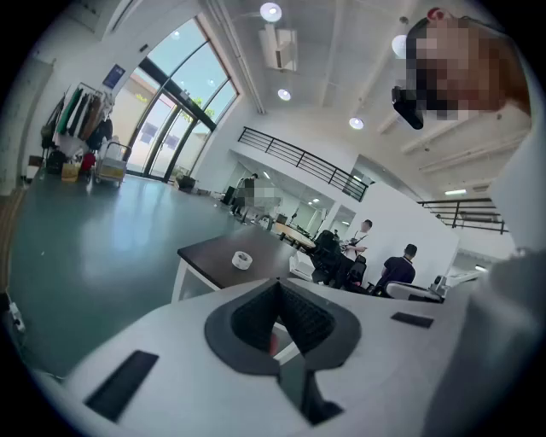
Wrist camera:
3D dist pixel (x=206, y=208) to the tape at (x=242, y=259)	11.8 ft
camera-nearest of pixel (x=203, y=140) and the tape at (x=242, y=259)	the tape at (x=242, y=259)
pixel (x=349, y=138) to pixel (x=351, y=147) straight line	1.3 ft
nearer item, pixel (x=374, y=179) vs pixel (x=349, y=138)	pixel (x=349, y=138)
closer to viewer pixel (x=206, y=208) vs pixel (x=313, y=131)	pixel (x=206, y=208)
